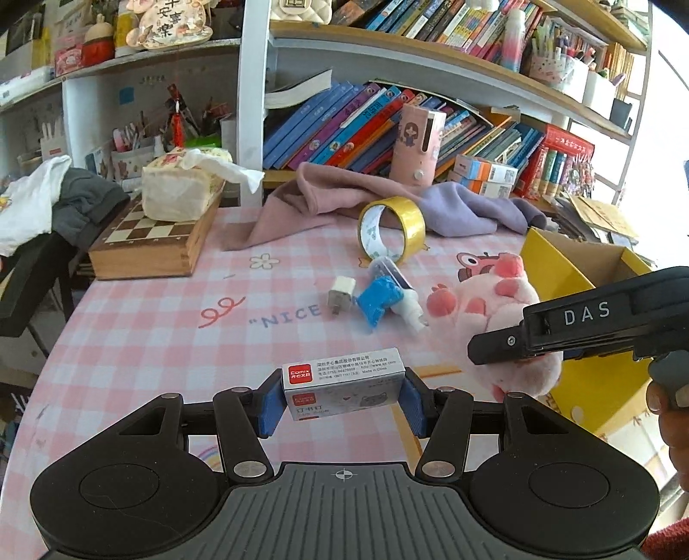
Input: Tell me the distance from the viewpoint to the spot at 348,432.
A. 501 millimetres
B. 239 millimetres
Output: B. 239 millimetres
Input: What is the depth value of the spot at 94,247?
A. 150 millimetres
B. 664 millimetres
C. 316 millimetres
Output: C. 316 millimetres
Input: Is it more than 30 millimetres from the camera to the spot at 240,430?
A. Yes
B. No
Output: A. Yes
